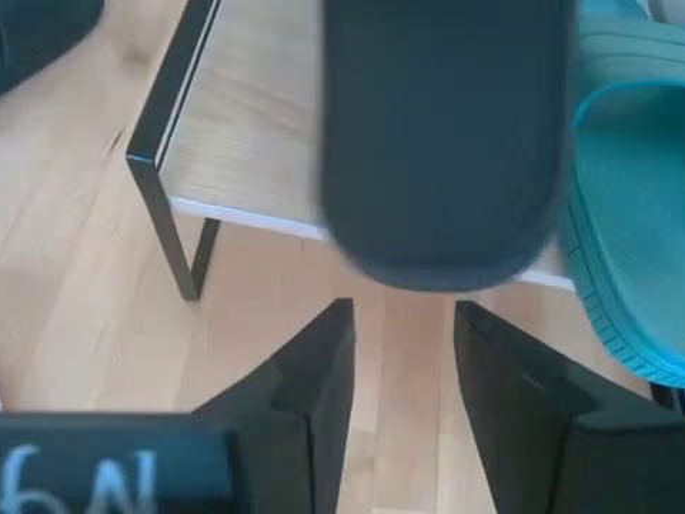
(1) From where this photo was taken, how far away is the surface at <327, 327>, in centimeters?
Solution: Depth: 9.1 centimeters.
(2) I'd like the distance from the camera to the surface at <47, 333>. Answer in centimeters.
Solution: It's roughly 32.2 centimeters from the lens.
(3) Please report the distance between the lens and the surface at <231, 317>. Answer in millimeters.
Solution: I'd say 352 millimeters.
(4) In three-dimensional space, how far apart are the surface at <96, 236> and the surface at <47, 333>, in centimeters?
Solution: Estimated: 7.8 centimeters.
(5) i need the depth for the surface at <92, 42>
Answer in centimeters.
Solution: Maybe 43.7 centimeters.
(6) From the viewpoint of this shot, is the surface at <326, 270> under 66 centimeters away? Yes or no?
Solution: yes
